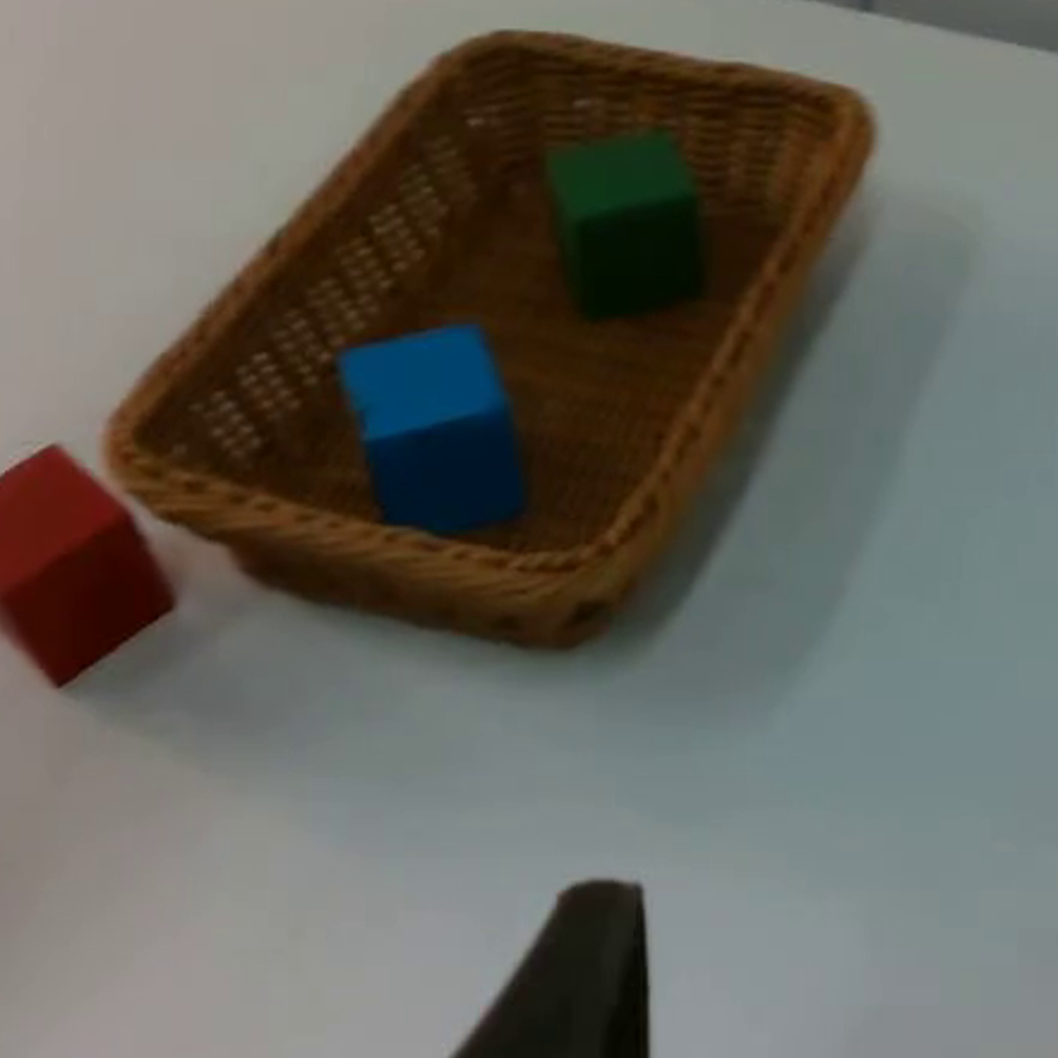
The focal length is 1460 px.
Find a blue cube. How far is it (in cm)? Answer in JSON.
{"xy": [425, 389], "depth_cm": 49.0}
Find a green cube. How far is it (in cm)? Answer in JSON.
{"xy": [622, 190], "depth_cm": 56.0}
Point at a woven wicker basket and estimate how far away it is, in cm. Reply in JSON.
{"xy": [425, 233], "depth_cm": 61.2}
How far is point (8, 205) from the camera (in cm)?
68.4
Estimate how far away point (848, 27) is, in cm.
75.4
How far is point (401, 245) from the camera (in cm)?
60.1
